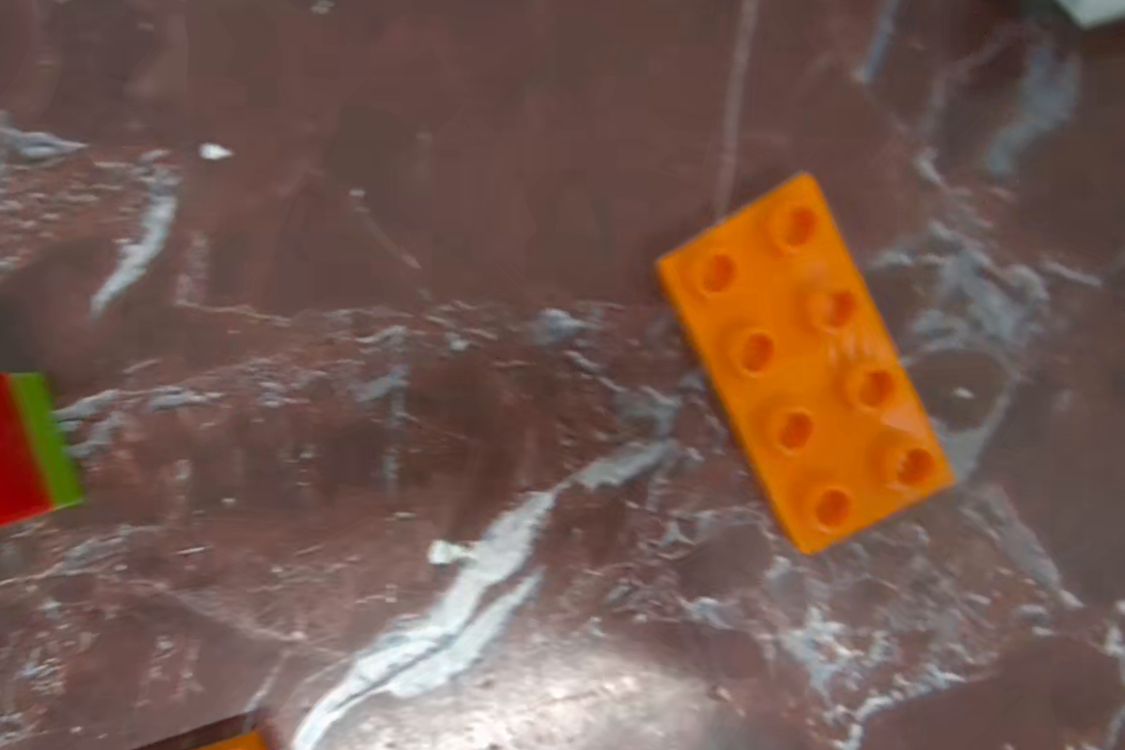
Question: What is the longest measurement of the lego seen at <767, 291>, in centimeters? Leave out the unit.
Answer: 6.3

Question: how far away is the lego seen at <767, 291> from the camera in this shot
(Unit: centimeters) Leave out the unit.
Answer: 12.8

